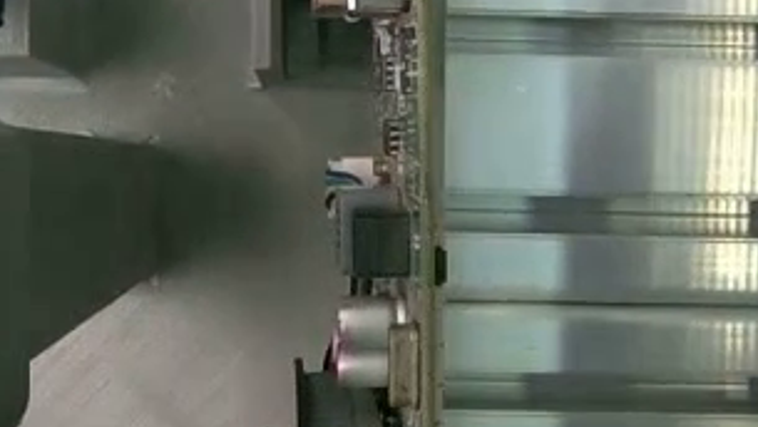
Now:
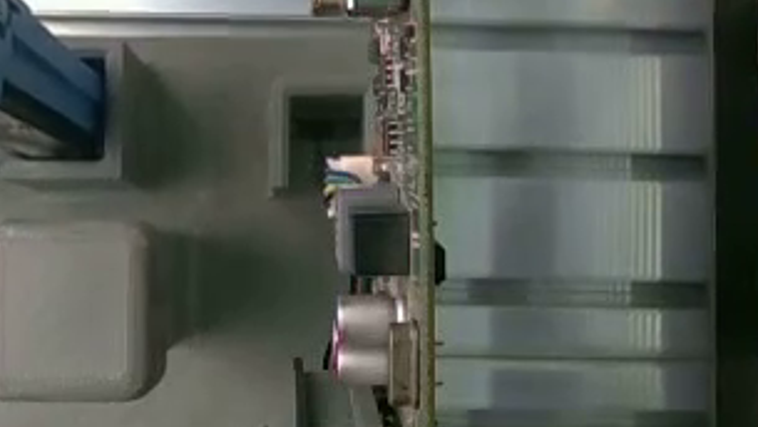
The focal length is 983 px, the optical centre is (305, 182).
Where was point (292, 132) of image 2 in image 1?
out of view
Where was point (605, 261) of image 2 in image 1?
[718, 173]
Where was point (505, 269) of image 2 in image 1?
[582, 183]
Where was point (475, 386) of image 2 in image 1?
[540, 342]
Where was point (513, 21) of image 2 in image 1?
out of view
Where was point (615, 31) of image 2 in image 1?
out of view
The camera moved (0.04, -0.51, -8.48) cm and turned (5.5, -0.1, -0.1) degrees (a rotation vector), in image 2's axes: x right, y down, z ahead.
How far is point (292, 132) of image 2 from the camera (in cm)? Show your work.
Match in image 1: out of view, so can't triangulate
Depth by eye ~ 26.3 cm
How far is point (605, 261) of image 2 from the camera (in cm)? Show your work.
Match in image 1: (718, 173)
Lens distortion: small
Without the rotation = (718, 173) rotated by (-5.5, 0.1, 0.1) degrees = (722, 268)
Disparity in x = 722 - 605 = 117 px
Pixels from centre = 722 - 305 = 417 px
Depth = (focal length * move right - pixels from centre * move ahead) / disparity = (983 * 0.04 - 417 * (-8.48)) / 117 = (39.32 - (-3536.16)) / 117 = 3575.48 / 117 = 30.6 cm
